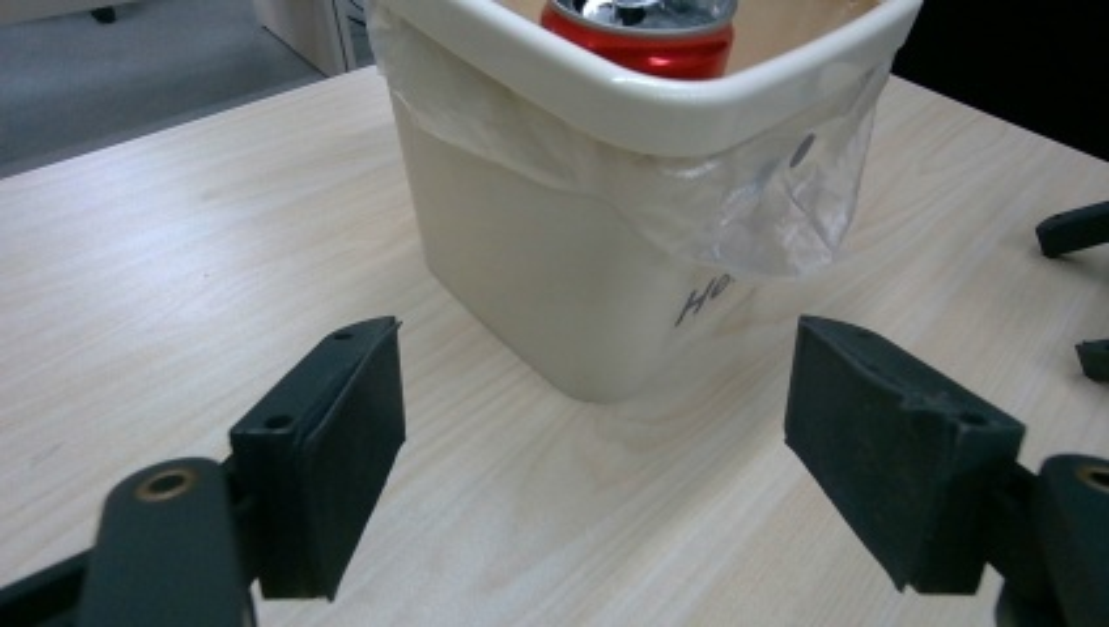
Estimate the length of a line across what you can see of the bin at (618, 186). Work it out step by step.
True span ≈ 18.0 cm
Opposite edges: (414, 201), (853, 201)
Apparent span = 853 − 414 = 439 px
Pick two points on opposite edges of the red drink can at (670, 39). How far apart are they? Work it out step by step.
True span ≈ 4.6 cm
Opposite edges: (563, 39), (731, 39)
Apparent span = 731 − 563 = 168 px
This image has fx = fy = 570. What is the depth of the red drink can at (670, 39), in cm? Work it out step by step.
Depth = focal length × true span / apparent span = 570 × 4.6 / 168 = 15.6 cm
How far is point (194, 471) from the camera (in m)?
0.07
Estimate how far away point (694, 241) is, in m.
0.17
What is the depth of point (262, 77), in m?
1.61
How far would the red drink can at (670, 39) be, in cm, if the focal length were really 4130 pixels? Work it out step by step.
Depth = focal length × true span / apparent span = 4130 × 4.6 / 168 = 113.1 cm
